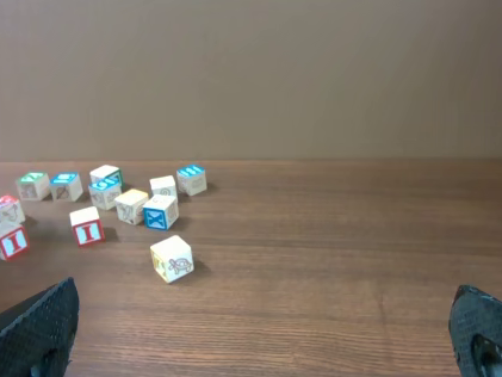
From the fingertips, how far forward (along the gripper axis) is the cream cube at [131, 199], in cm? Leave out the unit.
33.7
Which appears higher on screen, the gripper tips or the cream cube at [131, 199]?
the cream cube at [131, 199]
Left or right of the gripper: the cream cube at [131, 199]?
left
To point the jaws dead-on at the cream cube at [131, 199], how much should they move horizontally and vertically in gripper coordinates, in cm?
left by 16.5 and down by 16.8
